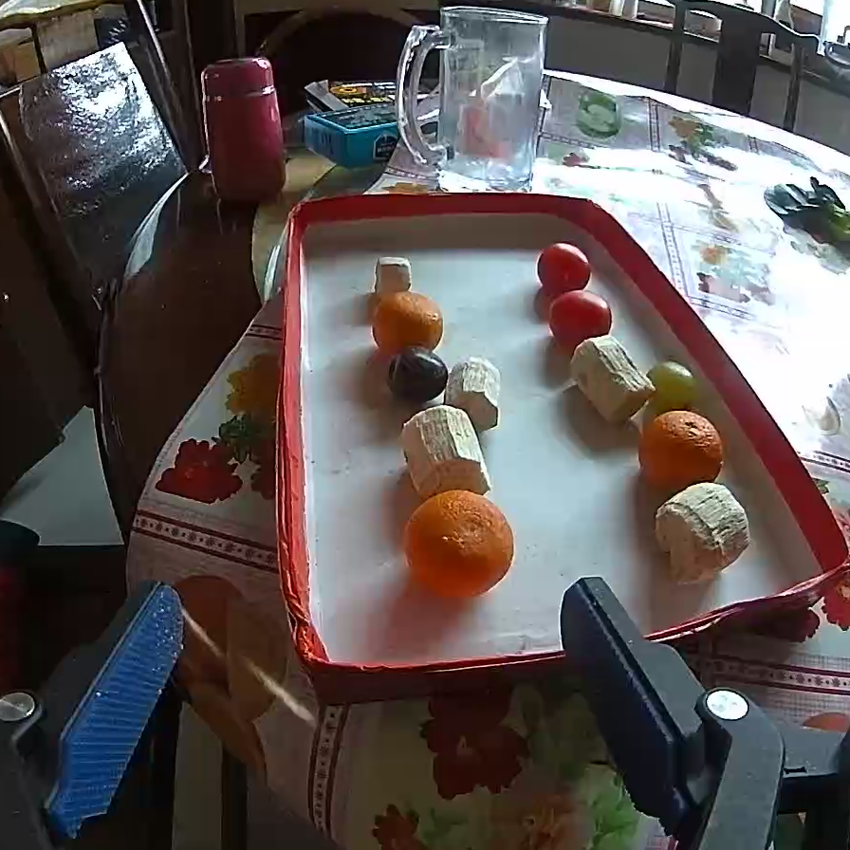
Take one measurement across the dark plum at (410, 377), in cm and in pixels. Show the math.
Real span ~ 2.5 cm
Endpoints: (388, 377), (447, 377)
Span in pixels = 447 - 388 = 59 px
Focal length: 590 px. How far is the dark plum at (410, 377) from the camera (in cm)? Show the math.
Depth = focal length * real span / span in pixels = 590 * 2.5 / 59 = 25.0 cm
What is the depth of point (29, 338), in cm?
108.5
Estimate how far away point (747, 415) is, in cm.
22.8
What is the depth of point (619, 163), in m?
0.48
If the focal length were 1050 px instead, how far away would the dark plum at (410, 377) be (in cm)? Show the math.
Depth = focal length * real span / span in pixels = 1050 * 2.5 / 59 = 44.5 cm
